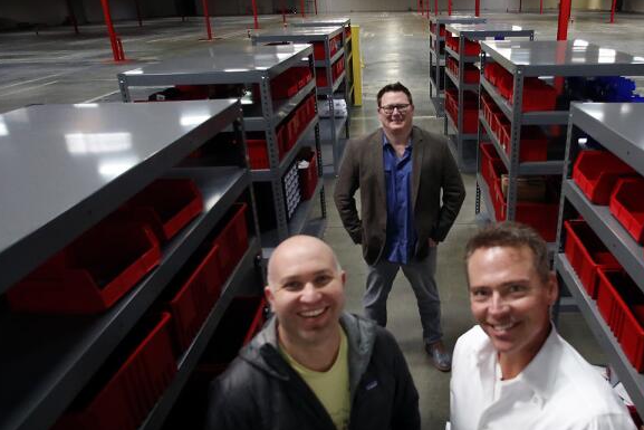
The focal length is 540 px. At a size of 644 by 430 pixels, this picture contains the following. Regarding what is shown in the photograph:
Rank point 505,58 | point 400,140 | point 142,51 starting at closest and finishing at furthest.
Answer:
point 400,140 < point 505,58 < point 142,51

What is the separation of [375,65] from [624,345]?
15.7 m

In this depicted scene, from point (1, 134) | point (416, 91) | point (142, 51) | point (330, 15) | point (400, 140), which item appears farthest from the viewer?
point (330, 15)

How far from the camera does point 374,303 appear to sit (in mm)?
3841

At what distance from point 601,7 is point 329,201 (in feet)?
171

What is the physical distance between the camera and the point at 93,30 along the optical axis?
37.5m

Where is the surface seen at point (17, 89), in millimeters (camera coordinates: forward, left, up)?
(14236, 6955, 2923)

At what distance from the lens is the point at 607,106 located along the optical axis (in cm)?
263

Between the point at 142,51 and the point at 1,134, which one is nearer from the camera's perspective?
the point at 1,134

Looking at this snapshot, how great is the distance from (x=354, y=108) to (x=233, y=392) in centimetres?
1064

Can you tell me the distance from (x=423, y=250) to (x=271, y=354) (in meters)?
2.28

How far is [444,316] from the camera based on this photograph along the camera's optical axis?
14.4 ft

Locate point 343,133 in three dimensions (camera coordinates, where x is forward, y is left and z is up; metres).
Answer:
(9.51, -0.47, 1.42)

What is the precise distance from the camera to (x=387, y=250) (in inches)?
147

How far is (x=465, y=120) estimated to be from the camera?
8.33 meters

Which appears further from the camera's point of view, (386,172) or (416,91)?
(416,91)

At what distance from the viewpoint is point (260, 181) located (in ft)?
14.9

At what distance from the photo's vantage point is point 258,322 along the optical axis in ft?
10.3

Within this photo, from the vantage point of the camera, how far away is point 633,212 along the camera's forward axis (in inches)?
89.3

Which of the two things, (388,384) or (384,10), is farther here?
(384,10)

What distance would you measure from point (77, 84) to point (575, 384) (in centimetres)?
1498

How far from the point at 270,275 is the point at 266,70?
2.85m

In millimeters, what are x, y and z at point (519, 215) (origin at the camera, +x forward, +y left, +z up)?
(4664, -1836, -3)
